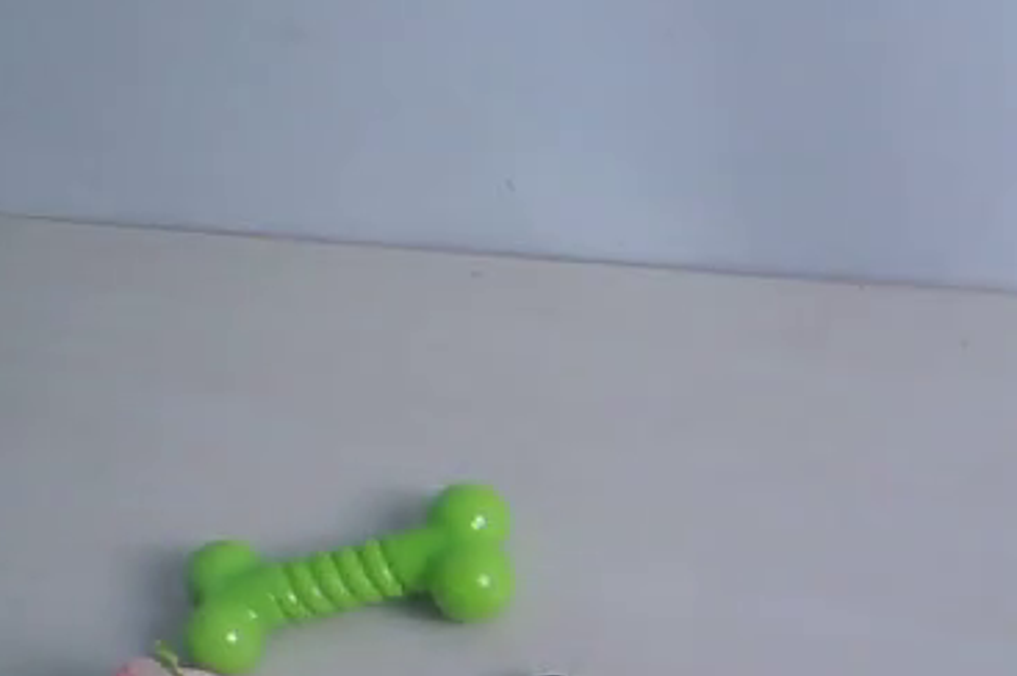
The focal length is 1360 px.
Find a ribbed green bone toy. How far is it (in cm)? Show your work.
Location: (450, 558)
Edges: (192, 614), (500, 544)
Size in pixels = √((500 - 192)² + (614 - 544)²) = 316 px
Actual size ≈ 12.5 cm
Distance from the camera = focal length × actual size / size in pixels = 1360 × 12.5 / 316 = 53.8 cm
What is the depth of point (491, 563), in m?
0.532
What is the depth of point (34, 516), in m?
0.637
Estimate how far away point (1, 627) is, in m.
0.599
